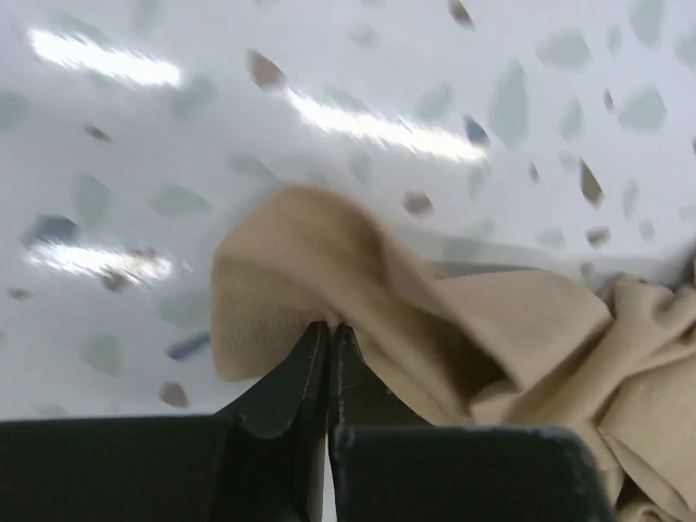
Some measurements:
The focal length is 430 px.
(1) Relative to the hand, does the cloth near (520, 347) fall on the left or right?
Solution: right
